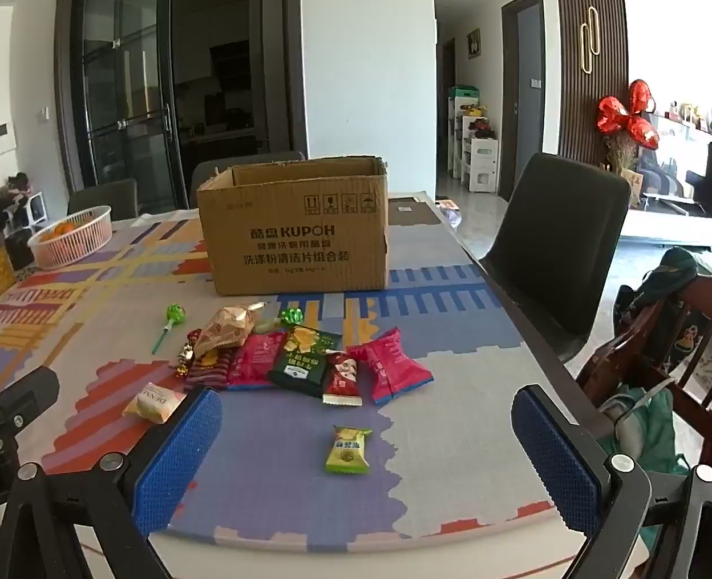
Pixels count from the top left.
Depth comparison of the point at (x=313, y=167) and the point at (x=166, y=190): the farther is the point at (x=166, y=190).
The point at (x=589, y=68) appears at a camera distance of 5.8 ft.
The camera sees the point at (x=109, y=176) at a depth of 5.5 ft.
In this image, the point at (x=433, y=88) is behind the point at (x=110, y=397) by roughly 3.6 ft.
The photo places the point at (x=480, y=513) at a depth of 0.6 ft.
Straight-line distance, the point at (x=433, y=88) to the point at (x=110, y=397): 5.3 ft.
